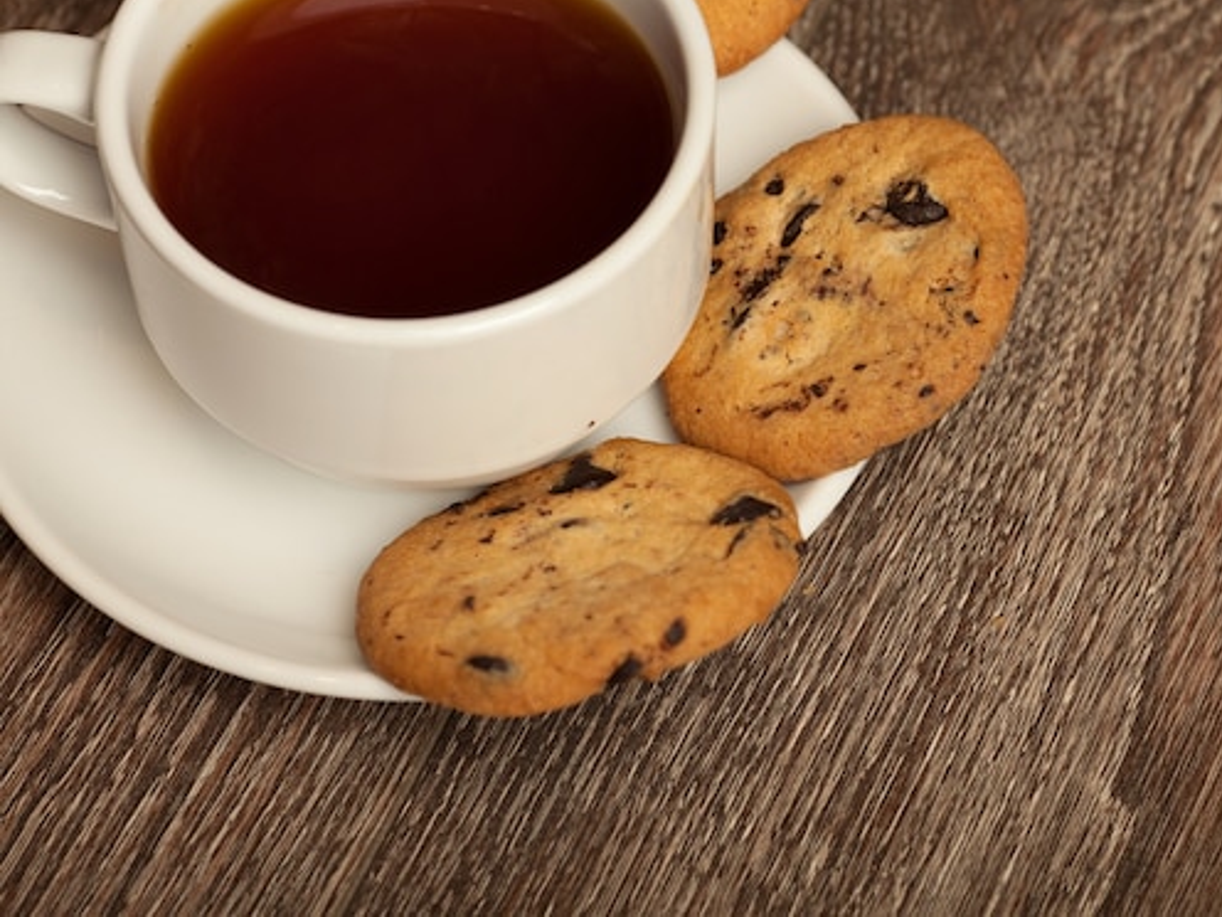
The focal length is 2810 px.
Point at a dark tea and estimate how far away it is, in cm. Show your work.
Location: (410, 134)
Opposite edges: (149, 158), (671, 109)
Size in the image = √((671 - 149)² + (158 - 109)²) = 524 px
True size ≈ 7.4 cm
Depth = focal length × true size / size in the image = 2810 × 7.4 / 524 = 39.7 cm
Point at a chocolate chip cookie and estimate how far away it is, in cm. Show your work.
Location: (580, 578)
Opposite edges: (358, 637), (797, 513)
Size in the image = √((797 - 358)² + (637 - 513)²) = 456 px
True size ≈ 6.1 cm
Depth = focal length × true size / size in the image = 2810 × 6.1 / 456 = 37.6 cm
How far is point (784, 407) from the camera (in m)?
0.40
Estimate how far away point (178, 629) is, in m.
0.38
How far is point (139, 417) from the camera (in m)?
0.41
